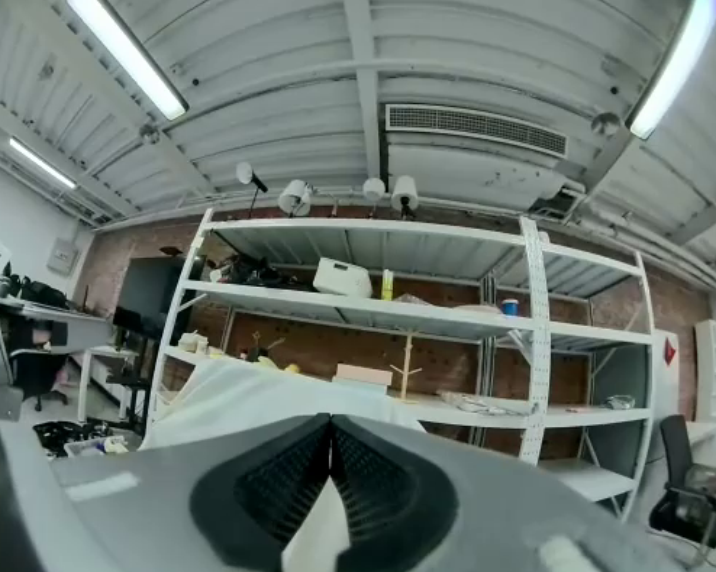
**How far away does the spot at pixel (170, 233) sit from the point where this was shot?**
2.17 metres

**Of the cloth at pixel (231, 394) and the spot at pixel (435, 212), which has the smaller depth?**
the cloth at pixel (231, 394)

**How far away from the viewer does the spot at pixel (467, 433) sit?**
1.23 metres

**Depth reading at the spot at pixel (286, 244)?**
1.41 metres

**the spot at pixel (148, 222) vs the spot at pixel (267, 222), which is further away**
the spot at pixel (148, 222)

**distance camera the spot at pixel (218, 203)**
2.00 metres

